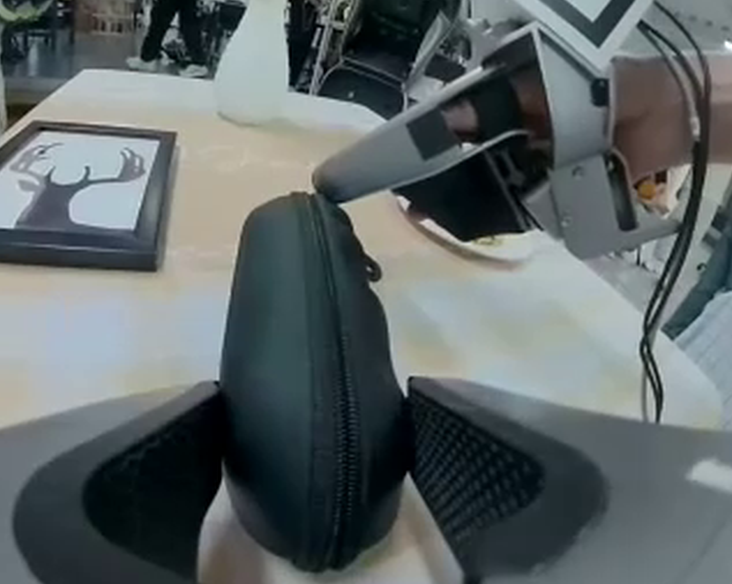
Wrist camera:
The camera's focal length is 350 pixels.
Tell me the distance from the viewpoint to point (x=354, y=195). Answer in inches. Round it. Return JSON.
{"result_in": 6}
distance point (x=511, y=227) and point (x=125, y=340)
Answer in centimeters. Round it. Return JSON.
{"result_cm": 22}
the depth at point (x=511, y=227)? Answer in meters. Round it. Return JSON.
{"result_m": 0.20}
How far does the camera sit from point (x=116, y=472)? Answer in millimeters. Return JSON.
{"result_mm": 64}
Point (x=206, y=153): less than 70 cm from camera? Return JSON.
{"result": true}
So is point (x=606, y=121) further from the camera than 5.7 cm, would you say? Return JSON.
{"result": true}
